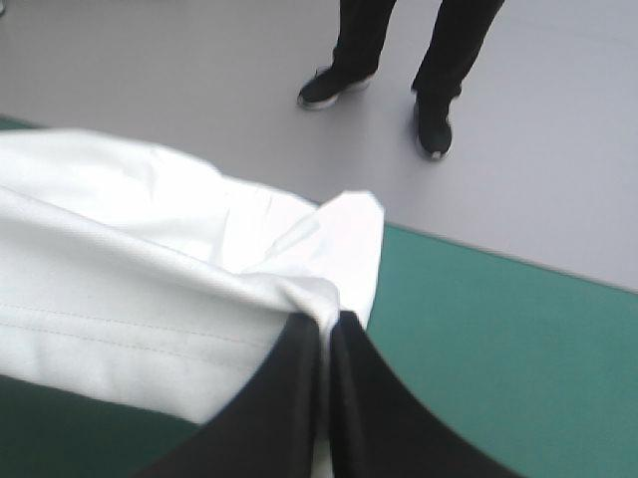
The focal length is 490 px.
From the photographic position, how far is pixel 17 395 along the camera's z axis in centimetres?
36.4

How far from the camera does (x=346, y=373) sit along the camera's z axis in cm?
8.8

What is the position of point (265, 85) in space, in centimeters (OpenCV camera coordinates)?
(-14.0, -35.2, 132.6)

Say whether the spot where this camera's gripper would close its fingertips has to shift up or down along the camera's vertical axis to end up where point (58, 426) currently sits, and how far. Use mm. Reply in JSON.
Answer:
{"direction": "down", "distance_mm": 118}

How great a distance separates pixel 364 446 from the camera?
0.216 feet

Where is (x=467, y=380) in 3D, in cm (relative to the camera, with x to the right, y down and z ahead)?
(11.4, 12.6, 37.8)

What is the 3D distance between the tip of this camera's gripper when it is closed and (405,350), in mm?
276

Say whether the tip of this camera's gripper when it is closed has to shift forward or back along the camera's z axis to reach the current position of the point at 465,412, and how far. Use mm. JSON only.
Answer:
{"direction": "forward", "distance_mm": 243}

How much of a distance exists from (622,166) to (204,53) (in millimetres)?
1135

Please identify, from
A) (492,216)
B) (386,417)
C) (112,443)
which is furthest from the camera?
(492,216)

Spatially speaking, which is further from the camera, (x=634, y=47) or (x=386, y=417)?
(x=634, y=47)

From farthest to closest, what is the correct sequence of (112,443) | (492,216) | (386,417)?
(492,216) > (112,443) > (386,417)

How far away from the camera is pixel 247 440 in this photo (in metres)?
0.07

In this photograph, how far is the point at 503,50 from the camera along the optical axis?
142.9 centimetres

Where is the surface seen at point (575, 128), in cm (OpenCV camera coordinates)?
(67.1, -22.6, 129.3)

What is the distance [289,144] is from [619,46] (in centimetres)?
103.5

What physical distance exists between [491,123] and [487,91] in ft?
0.38

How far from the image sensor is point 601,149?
1264 millimetres

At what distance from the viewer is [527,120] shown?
1298 millimetres

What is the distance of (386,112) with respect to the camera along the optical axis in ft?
4.24

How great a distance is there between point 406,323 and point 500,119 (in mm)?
1050

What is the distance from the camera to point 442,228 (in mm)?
1128

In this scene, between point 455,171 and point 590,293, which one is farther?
point 455,171

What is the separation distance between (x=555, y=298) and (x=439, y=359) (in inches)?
4.88

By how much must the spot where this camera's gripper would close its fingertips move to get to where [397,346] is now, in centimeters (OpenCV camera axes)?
(6.0, 6.9, 26.0)

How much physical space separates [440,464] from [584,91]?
152.8 cm

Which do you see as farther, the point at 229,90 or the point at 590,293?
the point at 229,90
